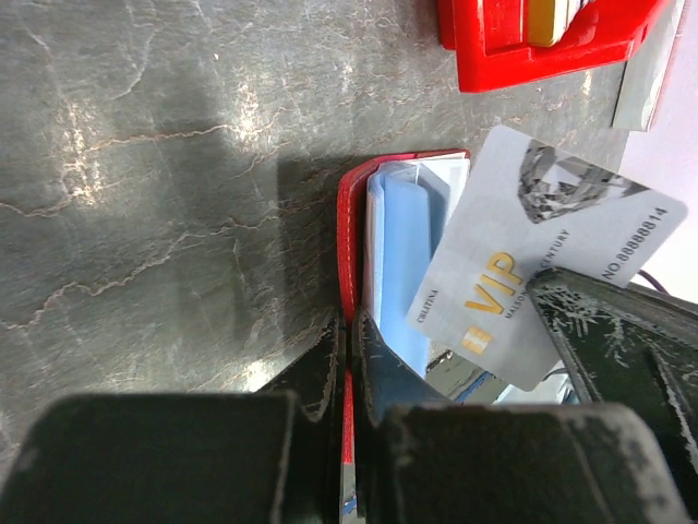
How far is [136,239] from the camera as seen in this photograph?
0.394 ft

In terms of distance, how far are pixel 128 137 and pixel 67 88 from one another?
1.7 cm

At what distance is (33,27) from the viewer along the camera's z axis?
0.090m

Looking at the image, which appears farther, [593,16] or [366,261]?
[593,16]

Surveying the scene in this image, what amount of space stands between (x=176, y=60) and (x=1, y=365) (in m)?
0.089

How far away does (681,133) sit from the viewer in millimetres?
616

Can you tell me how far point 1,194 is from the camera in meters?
0.094

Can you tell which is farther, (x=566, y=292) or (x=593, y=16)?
(x=593, y=16)

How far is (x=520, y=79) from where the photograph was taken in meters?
0.176

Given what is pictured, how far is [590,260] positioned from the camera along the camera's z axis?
0.123m

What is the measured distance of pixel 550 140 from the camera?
0.366 m

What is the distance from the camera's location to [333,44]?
0.154 meters

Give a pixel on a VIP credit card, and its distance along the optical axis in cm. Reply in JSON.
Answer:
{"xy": [524, 273], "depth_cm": 13.6}

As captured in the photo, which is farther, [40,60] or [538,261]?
[538,261]

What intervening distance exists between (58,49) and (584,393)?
0.553ft

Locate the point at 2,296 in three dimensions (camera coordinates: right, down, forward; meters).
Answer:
(-0.083, 0.008, 0.100)

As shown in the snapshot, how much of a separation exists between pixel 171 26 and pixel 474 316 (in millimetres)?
128

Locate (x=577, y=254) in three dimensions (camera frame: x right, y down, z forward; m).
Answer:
(0.065, -0.002, 0.124)
